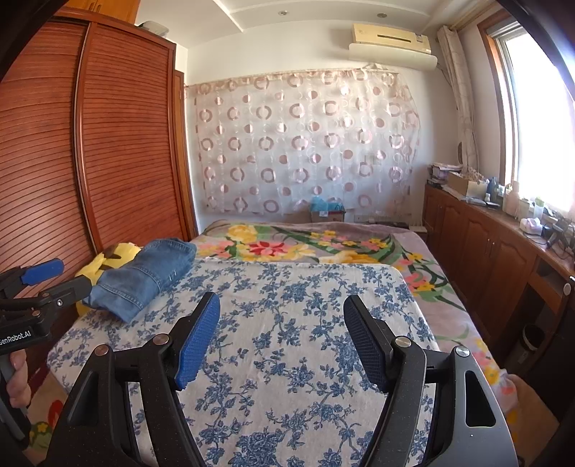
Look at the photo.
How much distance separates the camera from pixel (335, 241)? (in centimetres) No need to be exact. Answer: 128 centimetres
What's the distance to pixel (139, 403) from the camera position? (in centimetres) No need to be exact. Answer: 19 centimetres
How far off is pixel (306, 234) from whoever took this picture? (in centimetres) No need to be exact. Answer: 139 centimetres
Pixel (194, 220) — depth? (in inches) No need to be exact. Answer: 94 inches
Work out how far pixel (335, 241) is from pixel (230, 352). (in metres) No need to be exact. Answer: 1.08 metres
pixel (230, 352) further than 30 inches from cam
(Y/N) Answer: N
